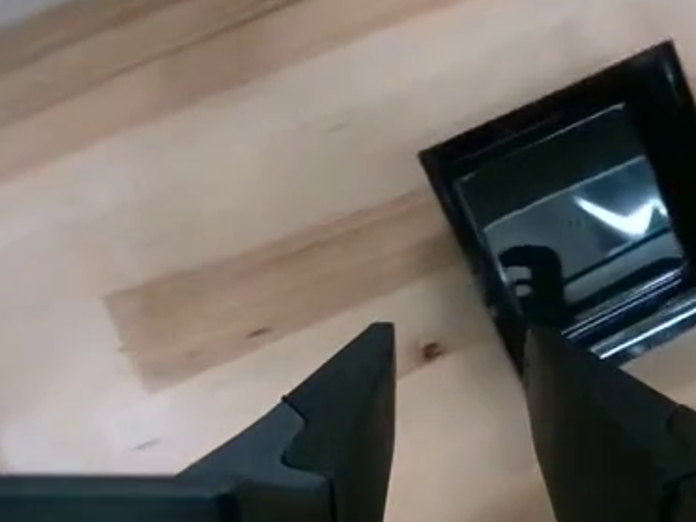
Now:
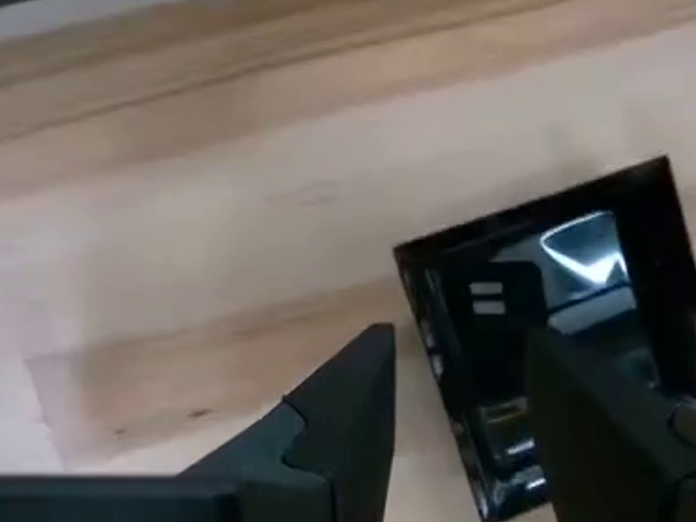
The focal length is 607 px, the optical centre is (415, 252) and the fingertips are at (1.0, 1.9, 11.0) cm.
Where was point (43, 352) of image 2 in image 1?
[115, 289]
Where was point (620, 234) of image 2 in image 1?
[636, 123]
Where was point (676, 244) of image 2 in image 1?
[693, 133]
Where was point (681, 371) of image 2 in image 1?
out of view
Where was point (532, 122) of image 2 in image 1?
[539, 25]
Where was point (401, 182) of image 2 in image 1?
[420, 95]
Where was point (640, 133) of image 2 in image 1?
[648, 23]
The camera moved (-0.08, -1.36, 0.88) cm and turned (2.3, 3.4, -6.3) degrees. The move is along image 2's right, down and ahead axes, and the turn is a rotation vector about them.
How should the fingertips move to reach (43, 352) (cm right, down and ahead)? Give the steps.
Same point in image 1: (115, 289)
Lens distortion: small
With the camera's turn undone = (115, 289) rotated by (-2.3, -3.4, 6.3) degrees = (64, 279)
Disparity in y = 279 - 352 = -73 px
Pixels from centre = 279 - 252 = 27 px
Depth = (focal length * move down - pixels from centre * move ahead) / disparity = (607 * (-1.36) - 27 * 0.88) / (-73) = (-825.52 - 23.76) / (-73) = -849.28 / (-73) = 11.6 cm
Right of the camera = (x - centre x) * depth / focal length = (43 - 415) * 11.6 / 607 = -7.1 cm
Down from the camera = (y - centre y) * depth / focal length = (352 - 252) * 11.6 / 607 = 1.9 cm
Offset = (right, down, depth) - fingertips = (-7.1, 1.9, 11.6) - (1.0, 1.9, 11.0) = (-8.1, 0.0, 0.6) cm
Between the fingers? no
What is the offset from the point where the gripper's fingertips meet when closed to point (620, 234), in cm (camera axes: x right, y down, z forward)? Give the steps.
Same point in image 1: (636, 123)
Lens distortion: small
With the camera's turn undone = (636, 123) rotated by (-2.3, -3.4, 6.3) degrees = (606, 173)
Disparity in y = 173 - 234 = -61 px
Pixels from centre = 173 - 252 = -79 px
Depth = (focal length * move down - pixels from centre * move ahead) / disparity = (607 * (-1.36) - (-79) * 0.88) / (-61) = (-825.52 - (-69.52)) / (-61) = -756 / (-61) = 12.4 cm
Right of the camera = (x - centre x) * depth / focal length = (620 - 415) * 12.4 / 607 = 4.2 cm
Down from the camera = (y - centre y) * depth / focal length = (234 - 252) * 12.4 / 607 = -0.4 cm
Offset = (right, down, depth) - fingertips = (4.2, -0.4, 12.4) - (1.0, 1.9, 11.0) = (3.2, -2.3, 1.4) cm
Between the fingers? no
